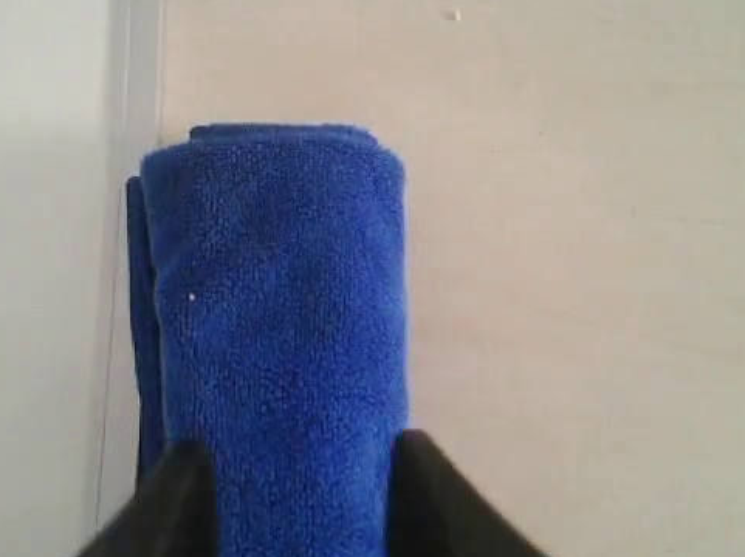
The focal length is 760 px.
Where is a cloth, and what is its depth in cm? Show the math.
Location: (267, 228)
Edge pixels: (143, 409), (406, 404)
Size in pixels = √((406 − 143)² + (409 − 404)²) = 263 px
Physical size ≈ 6.8 cm
Distance = focal length × physical size ÷ size in pixels = 760 × 6.8 ÷ 263 = 19.7 cm
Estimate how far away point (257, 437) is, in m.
0.177
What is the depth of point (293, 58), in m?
0.241
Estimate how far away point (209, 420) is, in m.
0.176
